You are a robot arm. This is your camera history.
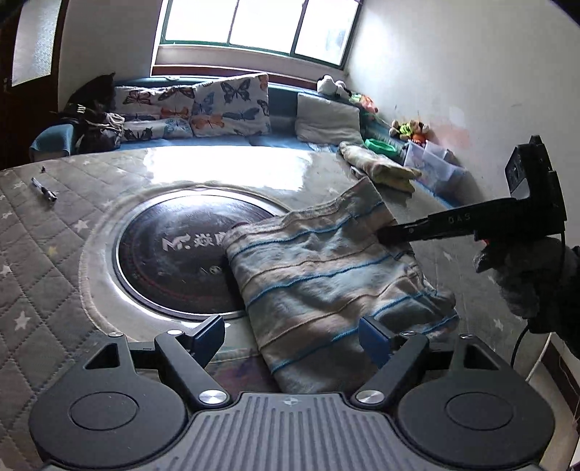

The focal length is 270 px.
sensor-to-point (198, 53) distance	186 centimetres
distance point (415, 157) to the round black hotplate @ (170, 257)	191 centimetres
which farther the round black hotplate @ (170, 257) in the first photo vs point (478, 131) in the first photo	Point (478, 131) in the first photo
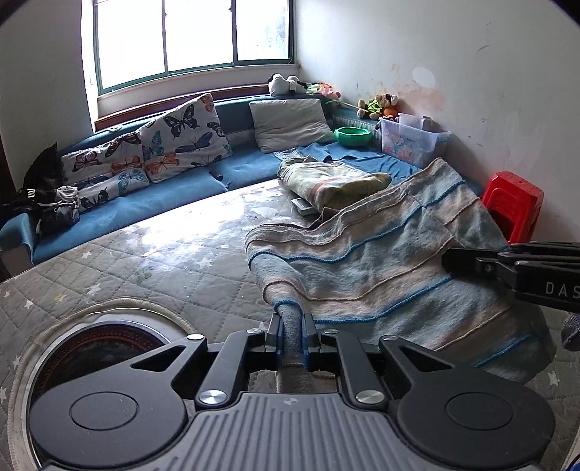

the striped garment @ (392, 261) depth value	20 centimetres
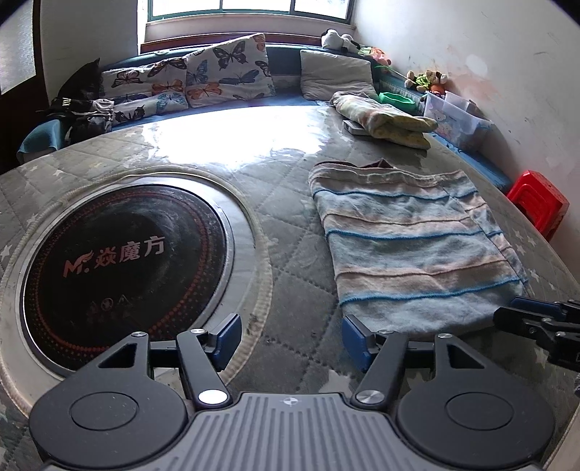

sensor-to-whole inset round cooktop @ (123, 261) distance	21 centimetres
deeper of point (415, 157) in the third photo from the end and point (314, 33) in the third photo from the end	Point (314, 33) in the third photo from the end
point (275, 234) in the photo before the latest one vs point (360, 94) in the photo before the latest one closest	Point (275, 234) in the photo before the latest one
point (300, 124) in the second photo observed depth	185 centimetres
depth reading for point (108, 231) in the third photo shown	23 centimetres
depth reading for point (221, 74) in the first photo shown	181 centimetres
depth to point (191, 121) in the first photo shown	155 centimetres
